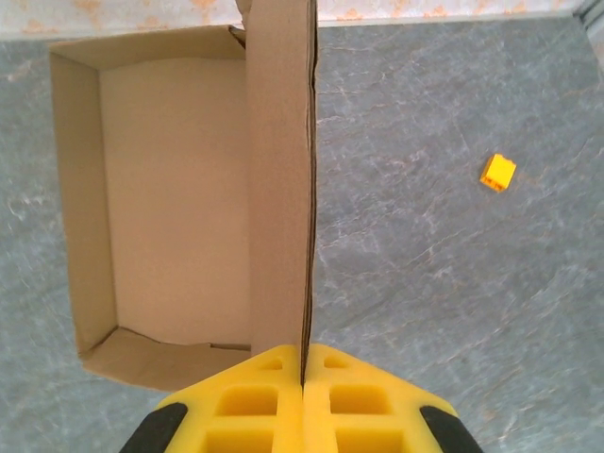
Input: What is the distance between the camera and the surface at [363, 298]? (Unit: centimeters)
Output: Its depth is about 43.0 centimeters.
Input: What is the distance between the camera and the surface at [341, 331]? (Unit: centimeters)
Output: Its depth is about 41.6 centimeters.
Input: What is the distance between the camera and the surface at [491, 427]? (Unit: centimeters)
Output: Its depth is about 40.9 centimeters.
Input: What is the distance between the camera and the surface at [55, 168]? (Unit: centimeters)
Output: Its depth is about 42.4 centimeters.
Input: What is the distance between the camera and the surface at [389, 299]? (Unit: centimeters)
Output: Its depth is about 43.3 centimeters.
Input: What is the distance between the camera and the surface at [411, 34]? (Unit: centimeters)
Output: Its depth is about 54.6 centimeters.
